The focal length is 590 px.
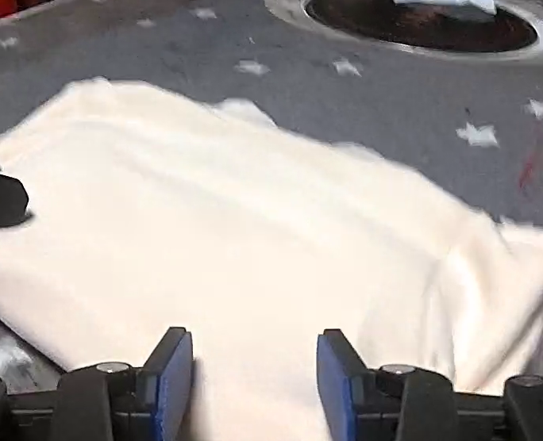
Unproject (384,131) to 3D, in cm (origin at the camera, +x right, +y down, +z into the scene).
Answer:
(6.7, -5.2, 34.0)

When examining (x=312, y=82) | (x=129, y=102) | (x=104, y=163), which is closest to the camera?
(x=104, y=163)

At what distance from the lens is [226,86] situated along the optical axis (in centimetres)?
38.8

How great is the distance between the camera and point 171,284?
0.201 m

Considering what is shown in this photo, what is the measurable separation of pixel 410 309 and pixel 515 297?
0.132 ft

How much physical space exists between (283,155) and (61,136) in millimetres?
113

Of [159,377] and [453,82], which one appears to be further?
[453,82]

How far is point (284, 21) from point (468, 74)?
0.180 metres

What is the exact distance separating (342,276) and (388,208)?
0.048 metres

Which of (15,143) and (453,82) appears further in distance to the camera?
(453,82)

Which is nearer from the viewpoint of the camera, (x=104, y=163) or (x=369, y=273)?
(x=369, y=273)

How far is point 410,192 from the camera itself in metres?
0.245

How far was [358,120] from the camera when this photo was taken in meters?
0.350

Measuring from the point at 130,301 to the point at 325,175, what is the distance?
10.5 cm

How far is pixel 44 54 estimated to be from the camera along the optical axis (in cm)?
44.6

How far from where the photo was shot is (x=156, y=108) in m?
0.305

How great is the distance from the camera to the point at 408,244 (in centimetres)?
22.0

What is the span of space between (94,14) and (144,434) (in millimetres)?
533

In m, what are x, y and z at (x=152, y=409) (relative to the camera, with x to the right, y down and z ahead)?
(-0.019, 0.031, 0.090)

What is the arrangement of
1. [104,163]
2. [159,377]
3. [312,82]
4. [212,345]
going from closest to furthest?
[159,377] → [212,345] → [104,163] → [312,82]

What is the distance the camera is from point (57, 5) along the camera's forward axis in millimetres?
575

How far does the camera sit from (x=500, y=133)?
1.131 feet

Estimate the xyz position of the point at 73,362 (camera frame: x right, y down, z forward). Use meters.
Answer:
(-0.066, 0.048, 0.185)
